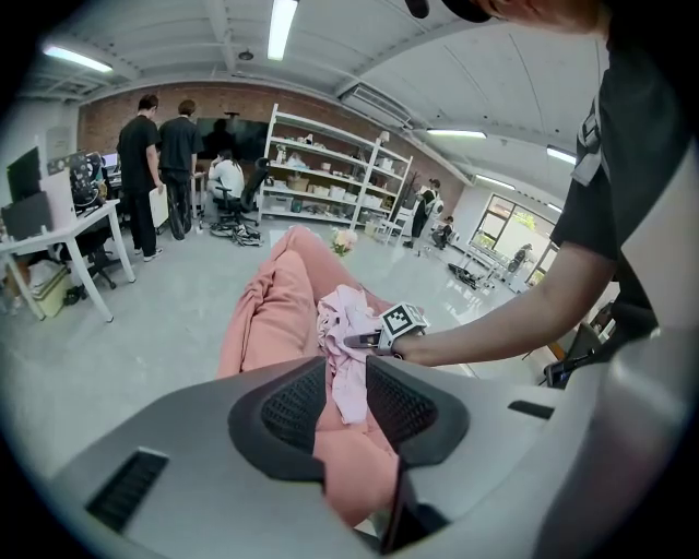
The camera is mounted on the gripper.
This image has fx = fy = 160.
**How much distance lies between the seat at (273, 306) and the spot at pixel (470, 216), point to point (cm)? Round it.**
804 cm

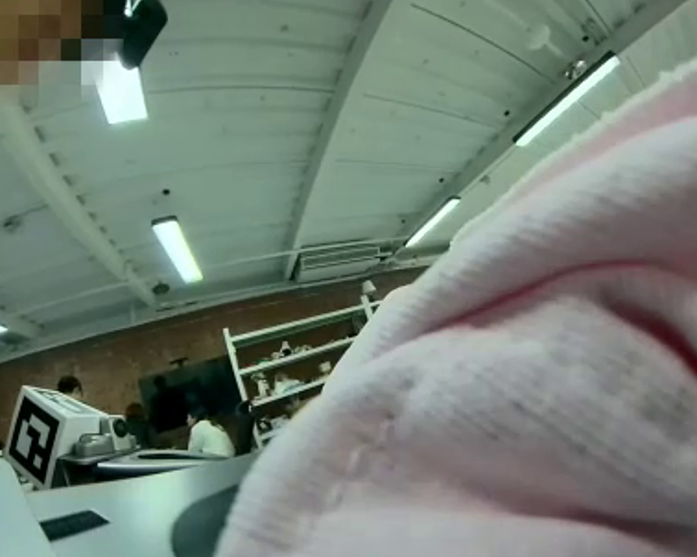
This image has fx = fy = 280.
**How much distance lies between the spot at pixel (397, 94) and the spot at pixel (366, 93), point to point (cm)? Round it.**
30 cm

